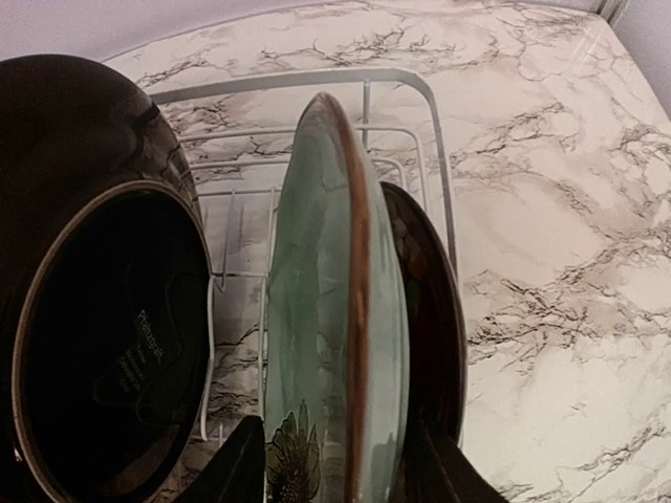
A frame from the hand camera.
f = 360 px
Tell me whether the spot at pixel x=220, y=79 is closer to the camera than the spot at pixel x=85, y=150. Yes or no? No
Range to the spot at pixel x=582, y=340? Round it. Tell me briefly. Looks like 9 inches.
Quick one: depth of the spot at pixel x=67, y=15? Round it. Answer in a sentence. That's 12 inches.
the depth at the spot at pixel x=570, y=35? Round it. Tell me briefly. Somewhere near 12 inches.
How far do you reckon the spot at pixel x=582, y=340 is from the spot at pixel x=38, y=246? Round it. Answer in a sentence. The distance is about 12 inches.
